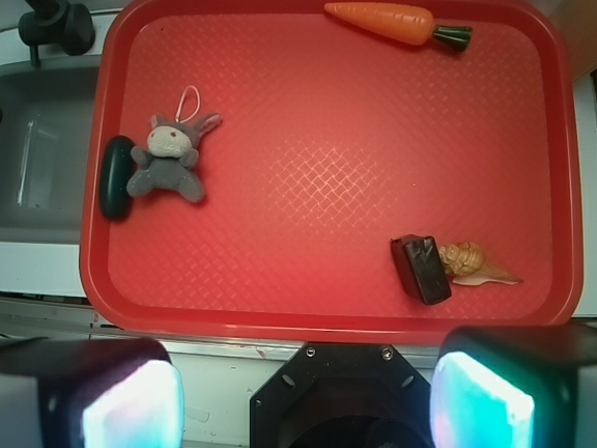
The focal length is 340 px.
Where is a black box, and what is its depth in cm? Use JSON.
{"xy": [421, 268], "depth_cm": 25.7}
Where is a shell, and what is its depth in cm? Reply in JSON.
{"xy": [468, 261], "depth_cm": 27.3}
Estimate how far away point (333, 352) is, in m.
0.277
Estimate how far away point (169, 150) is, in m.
0.274
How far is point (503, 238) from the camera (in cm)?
29.6
